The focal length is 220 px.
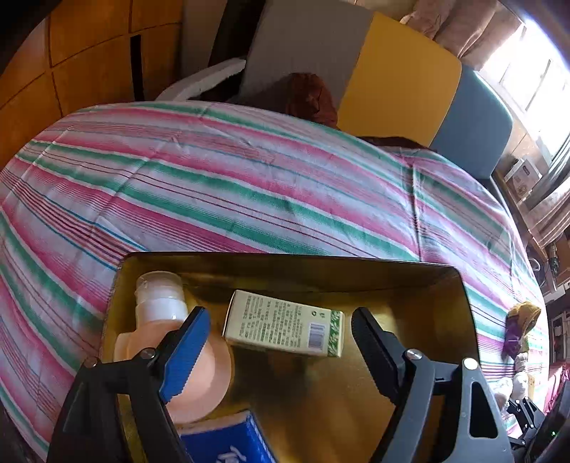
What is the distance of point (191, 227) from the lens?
18.8 centimetres

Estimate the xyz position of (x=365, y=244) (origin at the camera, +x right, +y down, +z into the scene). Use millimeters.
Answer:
(88, -5, 214)

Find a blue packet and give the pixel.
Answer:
(232, 442)

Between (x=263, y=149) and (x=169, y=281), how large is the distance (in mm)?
203

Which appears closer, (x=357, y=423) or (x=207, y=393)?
(x=207, y=393)

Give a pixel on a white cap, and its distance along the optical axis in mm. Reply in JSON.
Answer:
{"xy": [160, 295], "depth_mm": 116}

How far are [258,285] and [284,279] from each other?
21 mm

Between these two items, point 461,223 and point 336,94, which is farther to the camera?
point 336,94

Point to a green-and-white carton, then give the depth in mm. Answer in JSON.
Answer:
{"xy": [285, 324], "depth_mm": 123}

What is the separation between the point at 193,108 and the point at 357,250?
0.329 meters

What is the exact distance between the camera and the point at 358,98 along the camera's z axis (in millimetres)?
597

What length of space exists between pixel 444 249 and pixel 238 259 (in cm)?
27.7

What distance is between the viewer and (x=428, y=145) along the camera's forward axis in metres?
0.628

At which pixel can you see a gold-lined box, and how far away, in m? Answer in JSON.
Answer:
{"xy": [285, 258], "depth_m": 0.135}

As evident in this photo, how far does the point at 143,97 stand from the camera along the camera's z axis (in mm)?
658

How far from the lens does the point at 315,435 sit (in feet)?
0.392

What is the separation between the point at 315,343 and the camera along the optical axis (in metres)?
0.120

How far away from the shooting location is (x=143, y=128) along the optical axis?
9.95 inches

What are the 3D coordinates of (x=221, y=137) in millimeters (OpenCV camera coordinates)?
(-79, -149, 259)

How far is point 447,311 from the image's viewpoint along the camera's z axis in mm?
158

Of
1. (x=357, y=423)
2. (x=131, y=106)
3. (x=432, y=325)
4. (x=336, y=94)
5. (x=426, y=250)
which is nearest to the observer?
(x=357, y=423)
